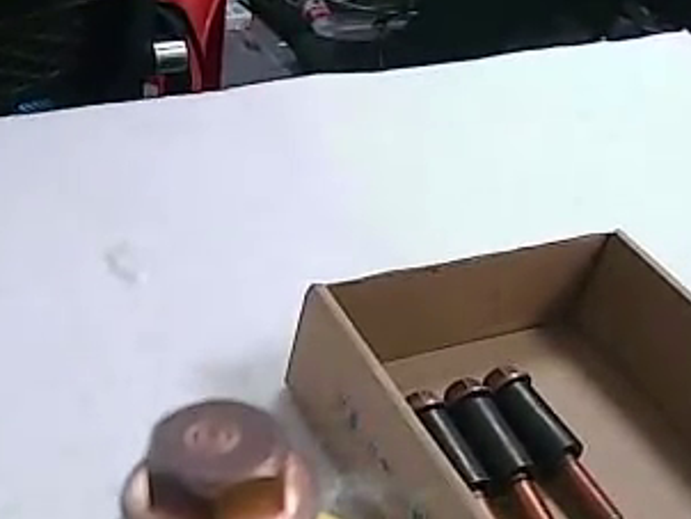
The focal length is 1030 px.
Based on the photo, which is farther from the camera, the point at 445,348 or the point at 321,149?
the point at 321,149

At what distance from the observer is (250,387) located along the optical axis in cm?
38.8

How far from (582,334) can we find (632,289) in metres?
0.03

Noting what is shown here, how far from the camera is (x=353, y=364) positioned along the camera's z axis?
34.4 centimetres

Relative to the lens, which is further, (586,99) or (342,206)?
(586,99)

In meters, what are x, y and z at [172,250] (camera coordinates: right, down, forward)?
(-0.075, -0.004, 0.443)

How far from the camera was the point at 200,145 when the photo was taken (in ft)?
1.68

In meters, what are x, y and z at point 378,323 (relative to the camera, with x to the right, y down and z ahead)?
(0.013, 0.024, 0.392)

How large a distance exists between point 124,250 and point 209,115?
12.2 centimetres

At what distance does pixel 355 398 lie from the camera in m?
0.35

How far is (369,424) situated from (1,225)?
0.643 feet

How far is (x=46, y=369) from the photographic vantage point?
1.235ft

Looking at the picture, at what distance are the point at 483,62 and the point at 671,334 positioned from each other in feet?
0.88

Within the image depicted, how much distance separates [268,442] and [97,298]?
1.020 ft

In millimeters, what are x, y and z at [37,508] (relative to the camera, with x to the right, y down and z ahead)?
(-100, 81, 328)

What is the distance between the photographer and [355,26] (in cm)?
258.0

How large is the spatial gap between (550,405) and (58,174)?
24.2 cm

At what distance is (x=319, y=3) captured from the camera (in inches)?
104.07

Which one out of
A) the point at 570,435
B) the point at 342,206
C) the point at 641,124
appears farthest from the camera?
the point at 641,124

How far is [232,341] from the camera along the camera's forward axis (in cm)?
40.5

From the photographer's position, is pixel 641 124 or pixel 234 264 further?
pixel 641 124

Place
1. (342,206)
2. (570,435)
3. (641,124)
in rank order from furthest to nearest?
1. (641,124)
2. (342,206)
3. (570,435)

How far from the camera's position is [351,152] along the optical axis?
1.742 ft
